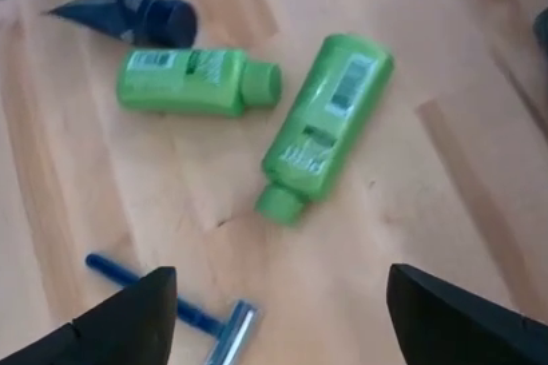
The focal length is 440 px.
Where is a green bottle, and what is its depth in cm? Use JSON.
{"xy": [352, 68], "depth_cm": 20.8}
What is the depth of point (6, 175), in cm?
31.8
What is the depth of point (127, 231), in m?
0.272
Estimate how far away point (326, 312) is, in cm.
22.0
